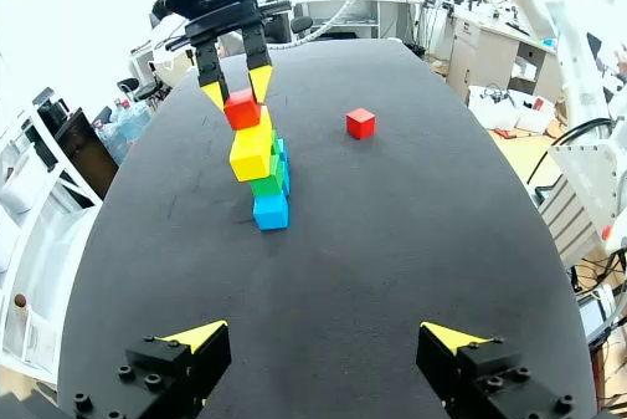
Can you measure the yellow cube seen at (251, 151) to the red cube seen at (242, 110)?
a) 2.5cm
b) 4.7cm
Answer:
b) 4.7cm
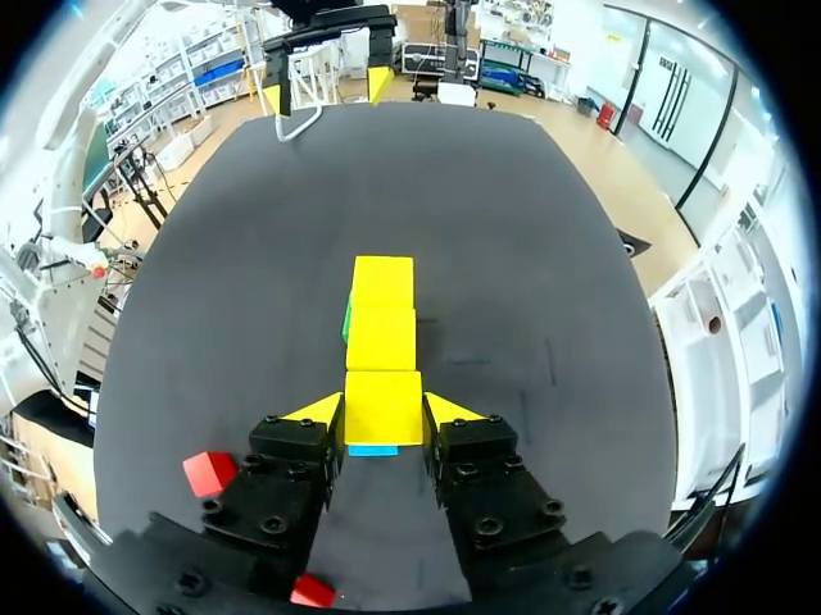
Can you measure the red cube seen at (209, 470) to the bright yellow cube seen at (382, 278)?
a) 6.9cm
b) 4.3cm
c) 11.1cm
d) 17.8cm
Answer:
d) 17.8cm
